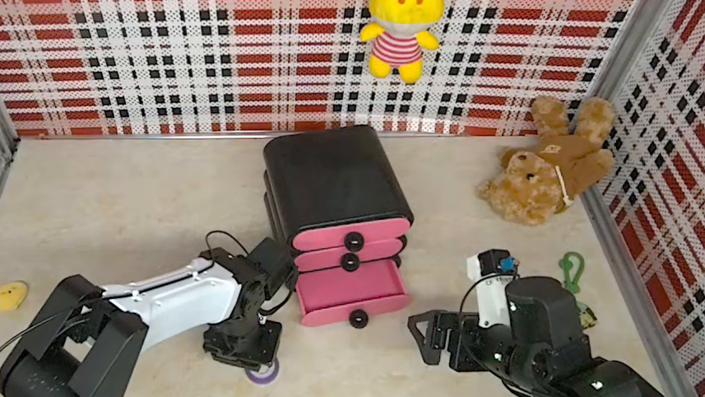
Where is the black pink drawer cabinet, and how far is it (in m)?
(340, 207), 0.924 m
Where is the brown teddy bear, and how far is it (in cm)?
(529, 185), 104.4 cm
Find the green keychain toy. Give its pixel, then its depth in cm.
(572, 263), 104.6 cm
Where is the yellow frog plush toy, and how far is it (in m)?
(405, 7), 0.937 m
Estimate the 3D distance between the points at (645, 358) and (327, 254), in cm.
52.7
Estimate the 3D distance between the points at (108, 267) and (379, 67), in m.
0.594
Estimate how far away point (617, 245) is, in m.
1.135
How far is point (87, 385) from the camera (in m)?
0.499
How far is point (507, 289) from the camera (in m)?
0.649
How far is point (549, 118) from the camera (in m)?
1.178
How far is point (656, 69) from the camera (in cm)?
103.7
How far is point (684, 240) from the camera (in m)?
0.972
